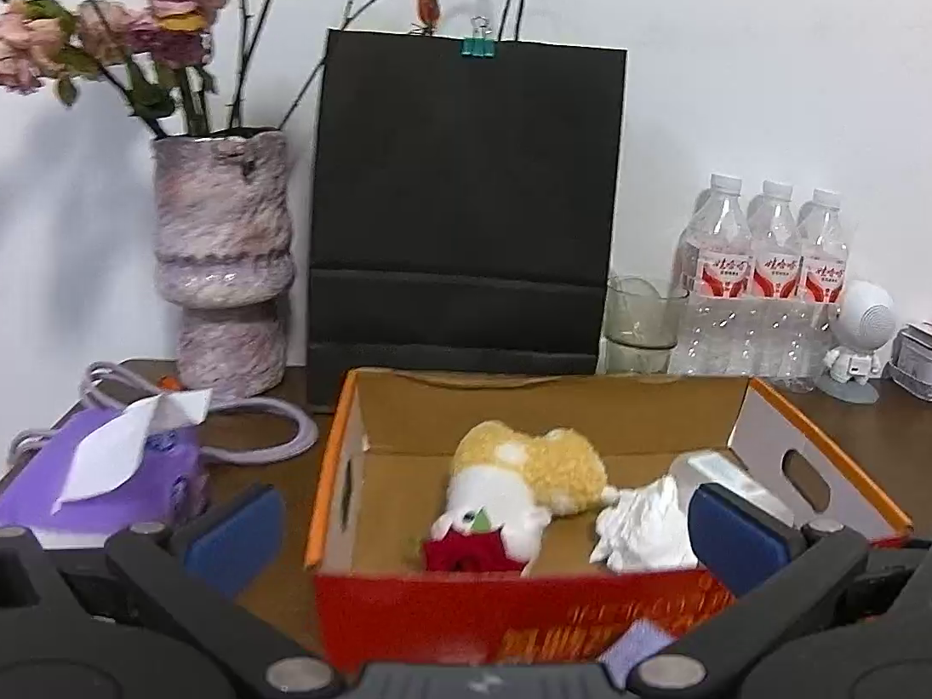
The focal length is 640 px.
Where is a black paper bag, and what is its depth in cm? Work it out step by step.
Pixel: (460, 177)
Opposite edges: (311, 216), (610, 236)
Size in the image = sqrt((610 - 311)^2 + (236 - 216)^2) = 300 px
Real size: about 24.7 cm
Depth = focal length * real size / size in the image = 640 * 24.7 / 300 = 52.7 cm
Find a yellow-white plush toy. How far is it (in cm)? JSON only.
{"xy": [523, 481], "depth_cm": 38.5}
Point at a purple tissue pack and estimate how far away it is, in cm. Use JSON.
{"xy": [168, 489], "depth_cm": 32.3}
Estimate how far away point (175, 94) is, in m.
0.455
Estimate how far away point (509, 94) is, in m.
0.494
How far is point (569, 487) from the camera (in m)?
0.402
